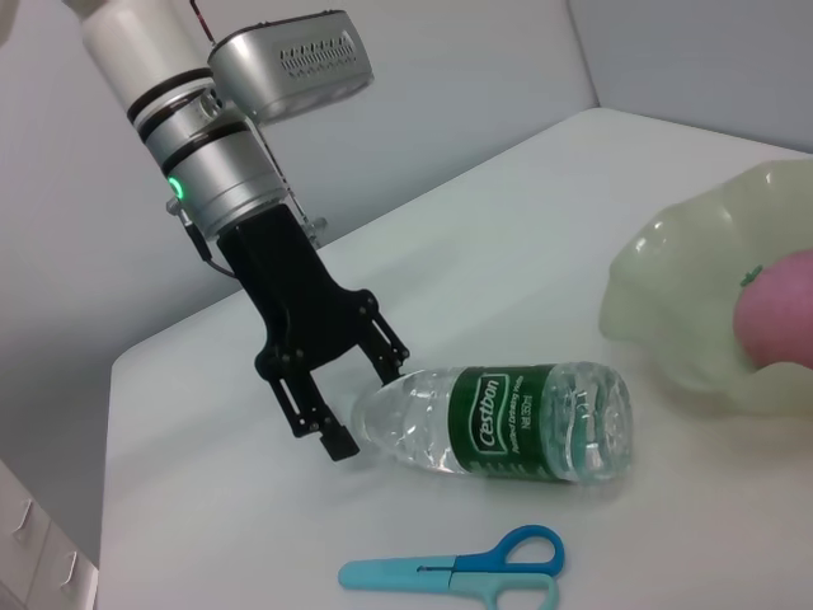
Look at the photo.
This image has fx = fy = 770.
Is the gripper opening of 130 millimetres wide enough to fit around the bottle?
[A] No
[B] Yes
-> B
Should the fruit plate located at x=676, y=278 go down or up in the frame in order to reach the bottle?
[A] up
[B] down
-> B
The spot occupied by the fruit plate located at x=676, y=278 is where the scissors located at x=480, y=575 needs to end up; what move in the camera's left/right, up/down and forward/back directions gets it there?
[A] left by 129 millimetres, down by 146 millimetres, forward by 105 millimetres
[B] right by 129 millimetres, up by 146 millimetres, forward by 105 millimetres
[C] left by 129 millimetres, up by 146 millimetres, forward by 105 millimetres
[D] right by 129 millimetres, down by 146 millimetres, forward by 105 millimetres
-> B
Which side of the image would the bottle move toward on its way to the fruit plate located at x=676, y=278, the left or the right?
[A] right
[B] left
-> A
